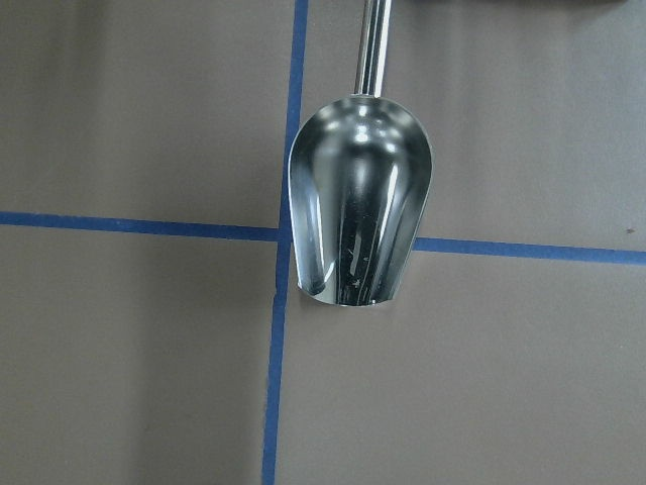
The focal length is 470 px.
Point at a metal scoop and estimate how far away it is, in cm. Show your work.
Pixel: (358, 212)
Endpoints: (290, 153), (431, 153)
Apparent size = 431 - 290 = 141 px
Physical size ≈ 9.3 cm
Distance = focal length × physical size / apparent size = 470 × 9.3 / 141 = 31.0 cm
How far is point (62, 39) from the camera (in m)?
0.36
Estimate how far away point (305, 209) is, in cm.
32.0
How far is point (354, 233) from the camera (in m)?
0.33
